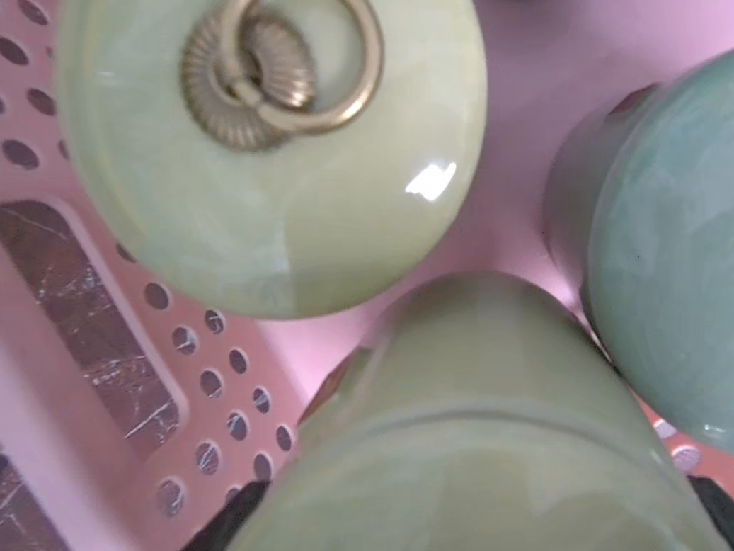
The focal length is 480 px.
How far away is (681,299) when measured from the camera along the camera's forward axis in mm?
77

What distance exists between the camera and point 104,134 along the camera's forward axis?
0.10 metres

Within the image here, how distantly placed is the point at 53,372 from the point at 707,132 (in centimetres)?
14.6

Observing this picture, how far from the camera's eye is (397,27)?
0.07 m

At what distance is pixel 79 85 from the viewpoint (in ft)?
0.31

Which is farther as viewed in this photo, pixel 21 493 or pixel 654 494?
pixel 21 493

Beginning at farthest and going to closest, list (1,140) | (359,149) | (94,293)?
(94,293) → (1,140) → (359,149)

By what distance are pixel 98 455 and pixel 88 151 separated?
6.7 centimetres

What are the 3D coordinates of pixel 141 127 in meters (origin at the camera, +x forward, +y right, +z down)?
(0.090, -0.036, -0.024)

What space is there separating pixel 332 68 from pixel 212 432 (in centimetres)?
11.6

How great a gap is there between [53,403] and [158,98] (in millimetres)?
74

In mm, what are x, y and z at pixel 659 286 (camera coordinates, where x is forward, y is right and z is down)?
(78, 54, 2)

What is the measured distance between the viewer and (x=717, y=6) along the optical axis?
133mm

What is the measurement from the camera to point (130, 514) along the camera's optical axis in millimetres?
130

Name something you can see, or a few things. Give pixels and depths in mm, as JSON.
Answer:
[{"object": "olive-green tea canister", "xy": [459, 394], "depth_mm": 67}]

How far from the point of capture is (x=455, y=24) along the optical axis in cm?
7.7

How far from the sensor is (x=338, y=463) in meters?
0.07

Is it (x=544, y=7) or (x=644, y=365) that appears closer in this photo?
(x=644, y=365)
